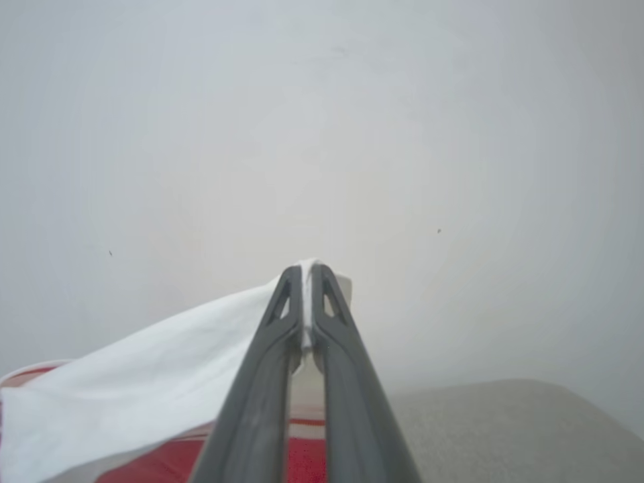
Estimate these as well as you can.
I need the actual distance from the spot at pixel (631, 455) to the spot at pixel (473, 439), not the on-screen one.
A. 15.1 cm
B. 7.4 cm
A
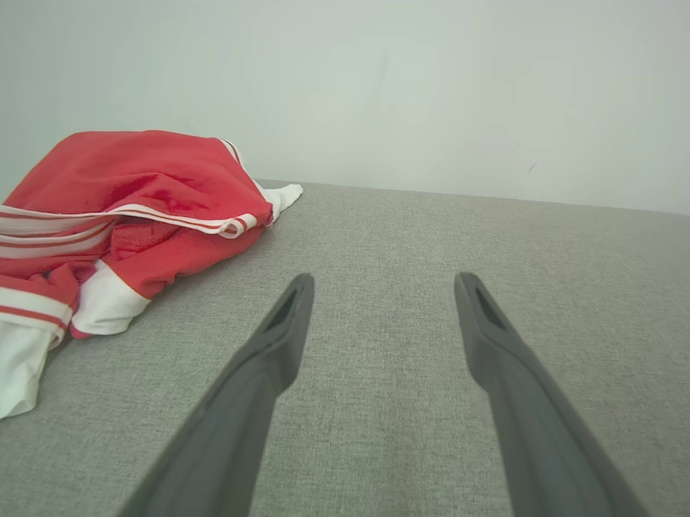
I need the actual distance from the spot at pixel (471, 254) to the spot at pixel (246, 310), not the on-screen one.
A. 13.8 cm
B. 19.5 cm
B
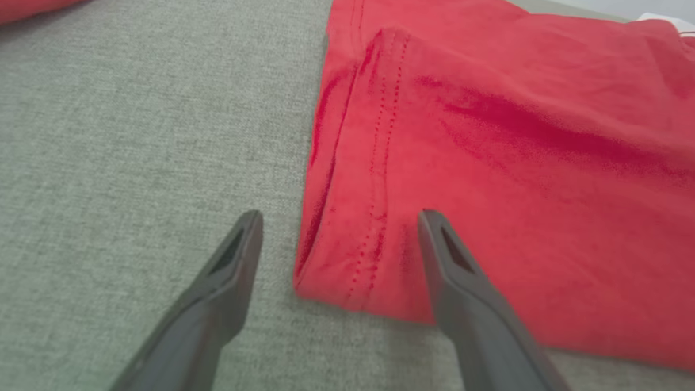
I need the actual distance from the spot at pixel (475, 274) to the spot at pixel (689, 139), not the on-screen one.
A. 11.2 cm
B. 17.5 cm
B
